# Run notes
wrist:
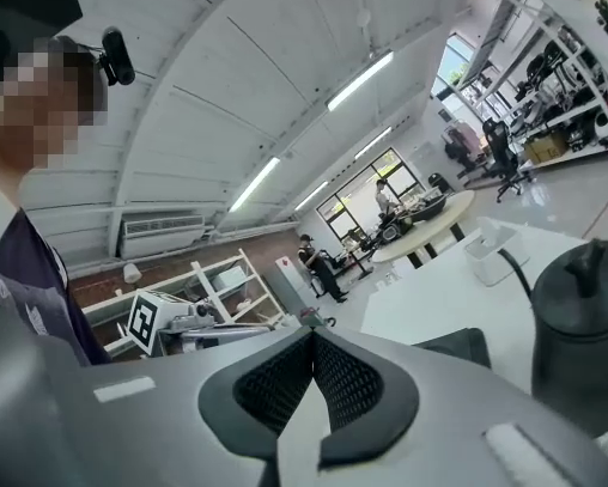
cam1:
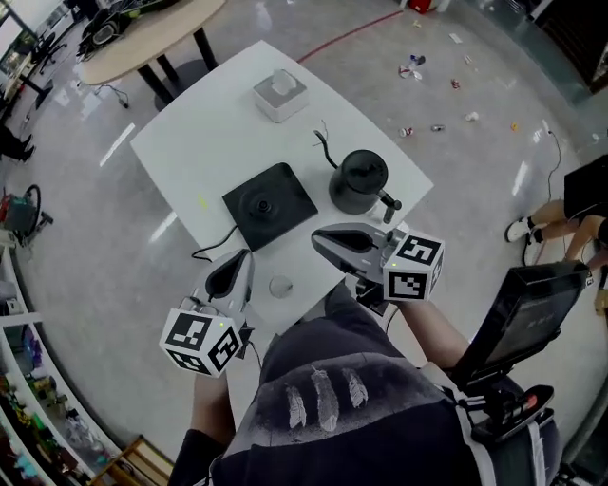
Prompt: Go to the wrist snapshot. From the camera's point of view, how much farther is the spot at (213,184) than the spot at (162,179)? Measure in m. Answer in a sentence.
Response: Depth difference is 0.72 meters.

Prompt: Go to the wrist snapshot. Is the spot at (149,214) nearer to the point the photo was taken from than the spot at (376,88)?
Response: yep

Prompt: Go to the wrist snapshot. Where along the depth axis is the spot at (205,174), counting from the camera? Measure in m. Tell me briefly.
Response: About 2.24 meters from the camera.

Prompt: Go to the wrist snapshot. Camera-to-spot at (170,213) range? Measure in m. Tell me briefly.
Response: 2.39 meters, roughly.

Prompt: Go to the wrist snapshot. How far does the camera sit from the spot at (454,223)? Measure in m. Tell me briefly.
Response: Somewhere near 0.86 meters.

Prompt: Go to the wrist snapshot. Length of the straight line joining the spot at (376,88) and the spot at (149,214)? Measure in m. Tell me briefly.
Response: approx 4.25 meters

